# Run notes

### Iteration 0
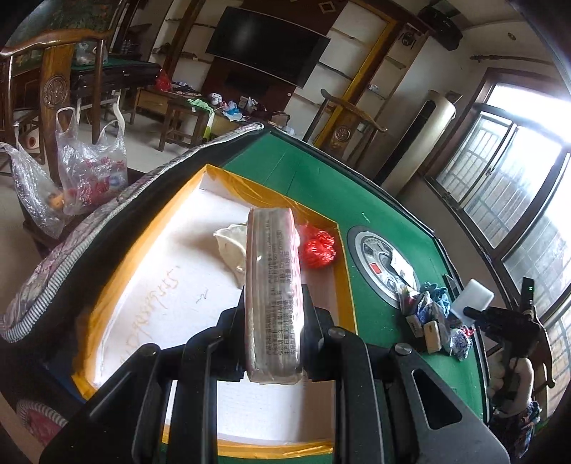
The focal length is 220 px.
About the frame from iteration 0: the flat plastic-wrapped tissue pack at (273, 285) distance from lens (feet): 0.3

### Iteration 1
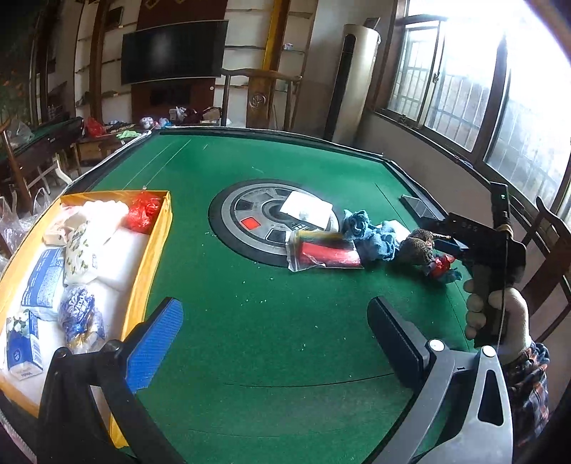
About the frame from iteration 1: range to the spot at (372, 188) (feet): 1.7
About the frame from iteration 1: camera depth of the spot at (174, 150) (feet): 1.7
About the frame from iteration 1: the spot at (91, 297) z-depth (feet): 0.5
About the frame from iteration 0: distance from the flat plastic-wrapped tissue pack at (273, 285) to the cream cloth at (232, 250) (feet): 0.5
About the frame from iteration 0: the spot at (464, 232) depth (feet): 3.9
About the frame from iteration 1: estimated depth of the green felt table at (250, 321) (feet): 0.7
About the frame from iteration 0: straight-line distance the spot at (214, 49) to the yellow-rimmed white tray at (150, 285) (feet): 9.0
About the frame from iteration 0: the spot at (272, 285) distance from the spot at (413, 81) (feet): 8.6
